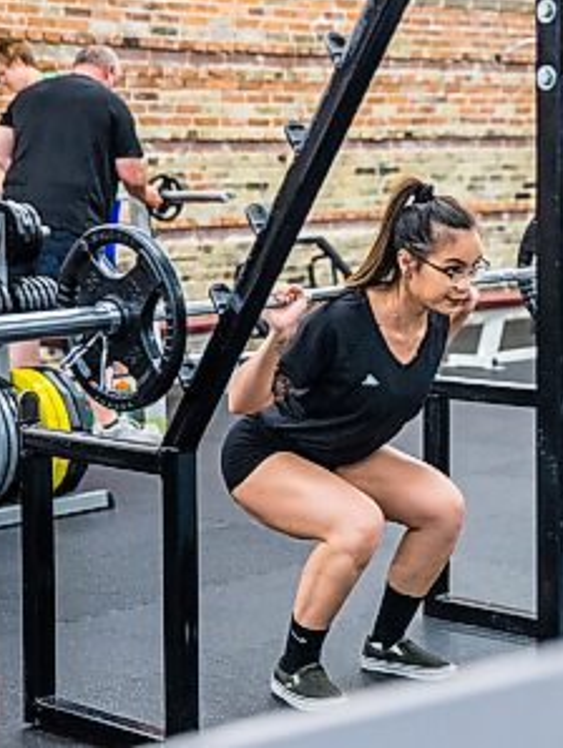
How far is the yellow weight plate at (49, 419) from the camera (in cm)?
477.7
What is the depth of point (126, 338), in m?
3.14
